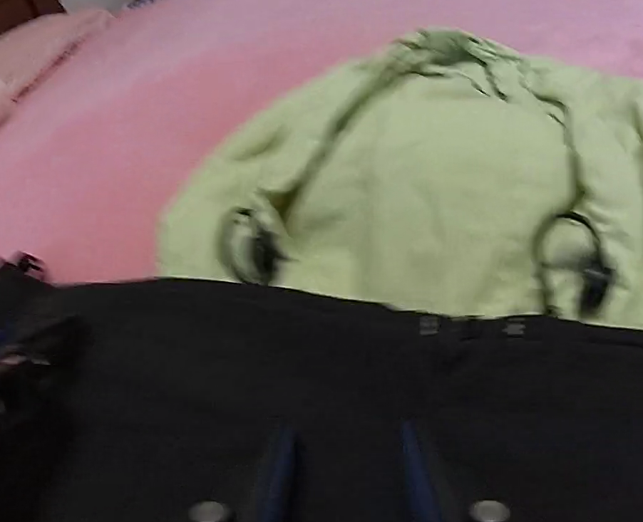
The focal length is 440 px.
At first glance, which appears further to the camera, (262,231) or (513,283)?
(262,231)

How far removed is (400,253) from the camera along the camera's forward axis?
0.147 meters

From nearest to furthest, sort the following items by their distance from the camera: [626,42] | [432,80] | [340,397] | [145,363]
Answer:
[340,397]
[145,363]
[432,80]
[626,42]

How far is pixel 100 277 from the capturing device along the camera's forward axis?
232 millimetres

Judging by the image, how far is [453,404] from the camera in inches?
4.33

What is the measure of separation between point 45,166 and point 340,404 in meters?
0.447

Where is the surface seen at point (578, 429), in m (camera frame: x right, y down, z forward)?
(0.067, 0.043, 0.093)

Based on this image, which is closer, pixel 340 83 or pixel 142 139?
pixel 340 83

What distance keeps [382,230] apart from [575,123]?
0.339 feet

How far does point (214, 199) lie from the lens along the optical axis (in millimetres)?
188

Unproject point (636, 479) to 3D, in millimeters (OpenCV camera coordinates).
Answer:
(79, 53, 78)

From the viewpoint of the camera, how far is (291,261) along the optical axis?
0.164m

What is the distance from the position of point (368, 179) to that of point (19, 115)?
863 mm

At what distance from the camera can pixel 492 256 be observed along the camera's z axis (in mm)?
135

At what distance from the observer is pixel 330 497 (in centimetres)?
9.8

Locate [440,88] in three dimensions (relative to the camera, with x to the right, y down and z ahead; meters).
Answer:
(0.059, -0.089, 0.205)

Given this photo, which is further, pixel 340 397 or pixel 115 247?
pixel 115 247

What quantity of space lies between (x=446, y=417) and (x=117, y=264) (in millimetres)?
204

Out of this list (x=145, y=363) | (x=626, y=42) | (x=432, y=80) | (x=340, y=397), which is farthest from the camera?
(x=626, y=42)

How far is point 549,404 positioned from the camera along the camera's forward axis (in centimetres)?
10.0

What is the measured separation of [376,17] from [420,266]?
0.438 metres

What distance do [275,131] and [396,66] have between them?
7.8 centimetres

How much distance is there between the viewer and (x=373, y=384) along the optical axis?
0.394ft
